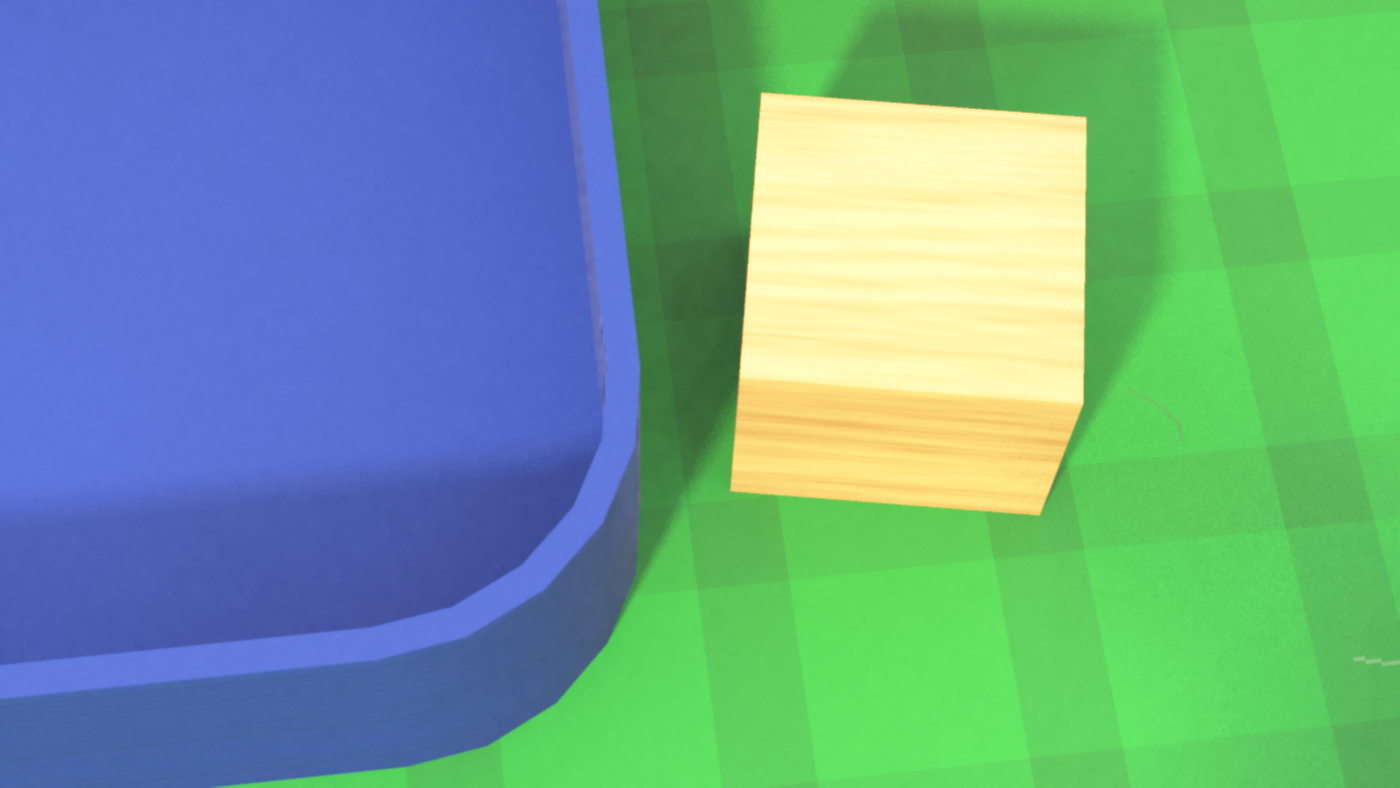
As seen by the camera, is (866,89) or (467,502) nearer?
(467,502)

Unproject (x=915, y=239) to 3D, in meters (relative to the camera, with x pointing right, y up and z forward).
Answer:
(0.030, 0.022, 0.346)

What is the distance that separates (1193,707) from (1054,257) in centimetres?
7.1

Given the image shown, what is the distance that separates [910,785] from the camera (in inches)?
13.95

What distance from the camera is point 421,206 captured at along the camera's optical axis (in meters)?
0.39

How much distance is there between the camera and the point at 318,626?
0.36m

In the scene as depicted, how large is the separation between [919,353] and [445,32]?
0.363 feet

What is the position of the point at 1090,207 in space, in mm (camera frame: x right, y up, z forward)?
(63, 30, 395)

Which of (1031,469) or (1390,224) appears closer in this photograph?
(1031,469)

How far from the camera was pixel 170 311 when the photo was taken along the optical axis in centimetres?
38.0

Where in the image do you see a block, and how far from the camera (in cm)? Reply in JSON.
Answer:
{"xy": [912, 304], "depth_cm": 34.2}

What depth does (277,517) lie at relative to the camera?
1.202ft

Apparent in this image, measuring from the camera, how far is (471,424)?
37.3cm

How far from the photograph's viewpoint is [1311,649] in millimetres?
364

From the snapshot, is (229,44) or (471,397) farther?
(229,44)

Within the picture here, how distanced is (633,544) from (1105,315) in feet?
0.29

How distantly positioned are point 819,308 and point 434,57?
0.312ft

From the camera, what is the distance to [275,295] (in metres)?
0.38
